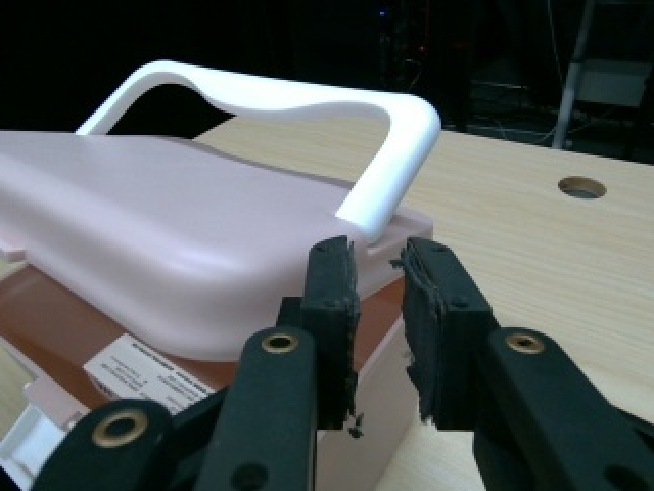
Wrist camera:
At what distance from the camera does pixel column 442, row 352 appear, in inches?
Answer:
2.9in
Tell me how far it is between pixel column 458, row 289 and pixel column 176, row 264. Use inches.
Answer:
3.0in
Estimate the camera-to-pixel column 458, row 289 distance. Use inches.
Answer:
3.1in
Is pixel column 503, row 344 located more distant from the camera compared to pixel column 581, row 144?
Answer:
no
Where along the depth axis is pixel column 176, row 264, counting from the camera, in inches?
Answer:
4.7in
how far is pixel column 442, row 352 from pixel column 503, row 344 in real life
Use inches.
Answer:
0.4in
